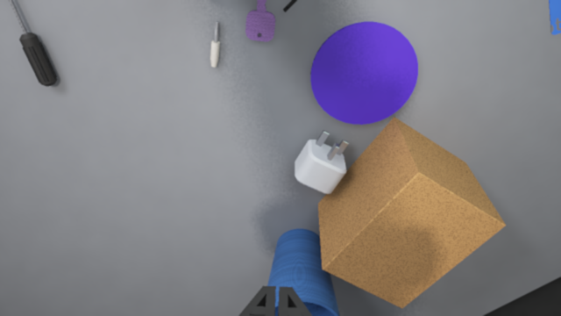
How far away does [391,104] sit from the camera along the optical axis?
391 millimetres

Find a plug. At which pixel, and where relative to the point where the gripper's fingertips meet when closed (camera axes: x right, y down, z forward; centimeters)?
[215, 46], offset (-5.7, -14.9, 22.1)

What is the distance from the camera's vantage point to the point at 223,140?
0.42 meters

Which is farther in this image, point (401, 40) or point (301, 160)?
point (301, 160)

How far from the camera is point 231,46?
1.219ft

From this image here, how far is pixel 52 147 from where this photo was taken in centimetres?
43.6

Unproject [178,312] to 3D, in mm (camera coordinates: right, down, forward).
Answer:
(-141, 213, 571)

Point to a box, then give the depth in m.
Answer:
(403,216), 0.342 m

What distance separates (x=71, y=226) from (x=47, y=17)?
24.9cm

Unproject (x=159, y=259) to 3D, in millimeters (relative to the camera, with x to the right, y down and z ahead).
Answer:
(-153, 127, 518)

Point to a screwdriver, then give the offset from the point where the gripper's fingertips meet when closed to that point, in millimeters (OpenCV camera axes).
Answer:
(35,53), offset (-217, -143, 224)

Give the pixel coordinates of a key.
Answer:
[260, 23]

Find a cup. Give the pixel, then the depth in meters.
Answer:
(303,272), 0.415 meters

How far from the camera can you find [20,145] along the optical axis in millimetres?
436

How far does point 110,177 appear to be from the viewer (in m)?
0.45

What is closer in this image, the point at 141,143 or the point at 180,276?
the point at 141,143

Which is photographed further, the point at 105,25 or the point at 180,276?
the point at 180,276

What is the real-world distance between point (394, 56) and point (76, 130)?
0.32 meters

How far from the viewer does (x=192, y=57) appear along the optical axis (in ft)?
1.24

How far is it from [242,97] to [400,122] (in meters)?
0.15

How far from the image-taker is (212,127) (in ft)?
1.37

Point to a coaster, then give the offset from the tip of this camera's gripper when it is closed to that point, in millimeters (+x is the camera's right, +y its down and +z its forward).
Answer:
(364, 73), offset (78, -127, 233)

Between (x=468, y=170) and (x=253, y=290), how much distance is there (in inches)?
11.98
